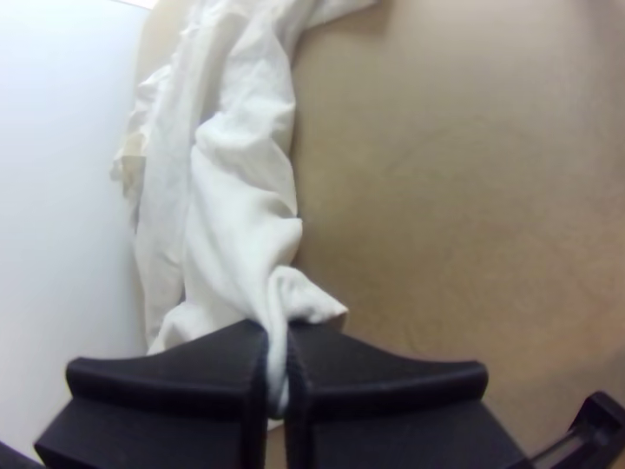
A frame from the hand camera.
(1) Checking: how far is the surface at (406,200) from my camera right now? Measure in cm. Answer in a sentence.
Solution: Its depth is about 17.2 cm.
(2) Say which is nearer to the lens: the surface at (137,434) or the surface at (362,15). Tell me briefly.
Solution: The surface at (137,434), by the look of it.
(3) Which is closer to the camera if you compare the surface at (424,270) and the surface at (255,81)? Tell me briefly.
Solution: The surface at (424,270), by the look of it.
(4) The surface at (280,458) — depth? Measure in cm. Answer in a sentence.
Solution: The camera is 21.7 cm from the surface at (280,458).
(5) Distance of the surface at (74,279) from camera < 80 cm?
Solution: yes
